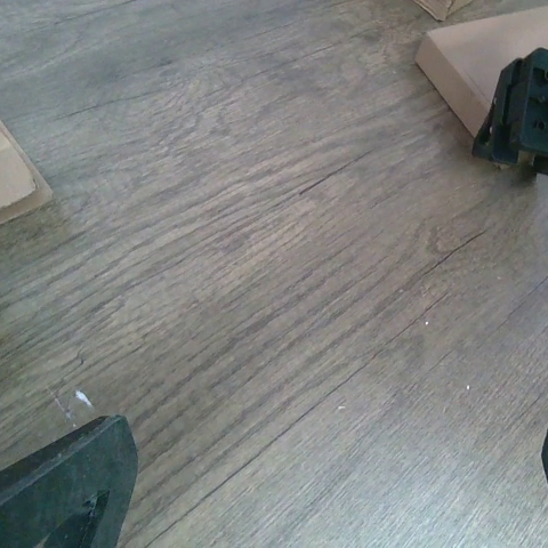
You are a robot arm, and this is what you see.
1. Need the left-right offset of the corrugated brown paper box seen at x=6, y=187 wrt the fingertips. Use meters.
0.194 to the left
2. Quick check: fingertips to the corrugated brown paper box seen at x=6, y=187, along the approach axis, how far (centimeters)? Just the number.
18.5
